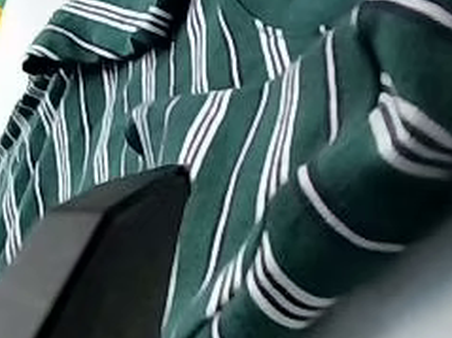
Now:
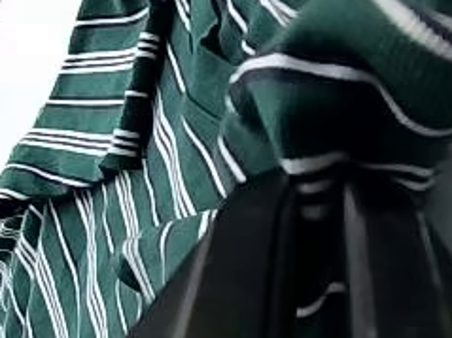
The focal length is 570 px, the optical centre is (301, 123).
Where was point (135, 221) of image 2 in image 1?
[152, 94]
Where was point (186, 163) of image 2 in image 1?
[213, 49]
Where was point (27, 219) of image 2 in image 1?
[54, 82]
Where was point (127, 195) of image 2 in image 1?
[150, 71]
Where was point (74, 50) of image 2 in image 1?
out of view
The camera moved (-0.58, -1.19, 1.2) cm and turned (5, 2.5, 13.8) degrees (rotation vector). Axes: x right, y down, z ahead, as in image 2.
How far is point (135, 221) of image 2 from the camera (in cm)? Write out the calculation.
Same point in image 1: (152, 94)
Lens distortion: small
Corrected for the turn = (152, 94) rotated by (-5, -2.5, -13.8) degrees = (128, 183)
Parallax in y = 183 − 221 = -38 px
Pixels from centre = 183 − 123 = 60 px
Depth = (focal length × move down − pixels from centre × move ahead) ÷ parallax = (570 × (-1.19) − 60 × 1.2) ÷ (-38) = (-678.3 − 72) ÷ (-38) = -750.3 ÷ (-38) = 19.7 cm
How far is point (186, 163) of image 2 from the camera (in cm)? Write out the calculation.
Same point in image 1: (213, 49)
Lens distortion: small
Corrected for the turn = (213, 49) rotated by (-5, -2.5, -13.8) degrees = (179, 124)
Parallax in y = 124 − 163 = -39 px
Pixels from centre = 124 − 123 = 1 px
Depth = (focal length × move down − pixels from centre × move ahead) ÷ parallax = (570 × (-1.19) − 1 × 1.2) ÷ (-39) = (-678.3 − 1.2) ÷ (-39) = -679.5 ÷ (-39) = 17.4 cm
